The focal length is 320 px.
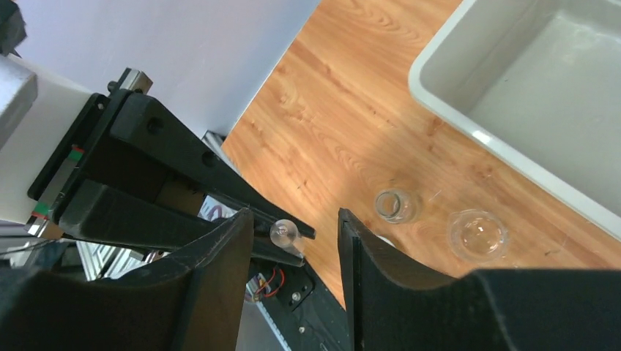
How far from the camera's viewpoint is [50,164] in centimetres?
12.3

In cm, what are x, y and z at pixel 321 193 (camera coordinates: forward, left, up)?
(51.7, -2.3, -3.3)

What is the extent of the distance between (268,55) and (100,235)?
599mm

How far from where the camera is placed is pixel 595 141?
33.7 cm

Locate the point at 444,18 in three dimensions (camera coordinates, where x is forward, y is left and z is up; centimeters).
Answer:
(44.9, -19.6, 22.3)

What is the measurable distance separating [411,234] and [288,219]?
296 mm

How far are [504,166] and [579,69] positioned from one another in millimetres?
133

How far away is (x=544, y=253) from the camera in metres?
0.348

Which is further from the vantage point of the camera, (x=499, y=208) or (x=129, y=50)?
(x=129, y=50)

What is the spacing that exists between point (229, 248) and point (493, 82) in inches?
16.67

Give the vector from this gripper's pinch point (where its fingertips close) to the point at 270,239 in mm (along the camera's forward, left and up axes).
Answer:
(30, 15, -18)

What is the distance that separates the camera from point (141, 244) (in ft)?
0.449

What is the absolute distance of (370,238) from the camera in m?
0.102

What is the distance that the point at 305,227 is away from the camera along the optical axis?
7.46 inches

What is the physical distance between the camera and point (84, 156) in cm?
12.7

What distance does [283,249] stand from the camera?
18.1cm

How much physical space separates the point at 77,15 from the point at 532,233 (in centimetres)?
64.4

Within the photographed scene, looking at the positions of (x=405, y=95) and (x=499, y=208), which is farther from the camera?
(x=405, y=95)

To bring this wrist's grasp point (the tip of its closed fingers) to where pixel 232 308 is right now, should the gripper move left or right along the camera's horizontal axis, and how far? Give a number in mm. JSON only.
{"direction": "left", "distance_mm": 18}

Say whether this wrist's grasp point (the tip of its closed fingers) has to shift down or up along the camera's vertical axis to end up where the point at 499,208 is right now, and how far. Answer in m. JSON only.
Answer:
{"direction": "down", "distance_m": 0.023}

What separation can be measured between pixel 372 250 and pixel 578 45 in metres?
0.430

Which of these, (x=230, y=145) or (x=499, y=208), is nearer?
(x=499, y=208)

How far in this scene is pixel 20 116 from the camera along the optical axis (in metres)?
0.109

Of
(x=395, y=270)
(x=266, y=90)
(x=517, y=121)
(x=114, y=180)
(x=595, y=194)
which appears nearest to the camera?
(x=395, y=270)

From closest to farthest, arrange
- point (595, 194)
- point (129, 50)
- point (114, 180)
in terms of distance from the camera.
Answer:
point (114, 180) < point (595, 194) < point (129, 50)

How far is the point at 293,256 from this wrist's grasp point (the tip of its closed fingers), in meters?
0.049

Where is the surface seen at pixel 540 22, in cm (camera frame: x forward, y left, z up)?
(37.7, -28.1, 18.3)
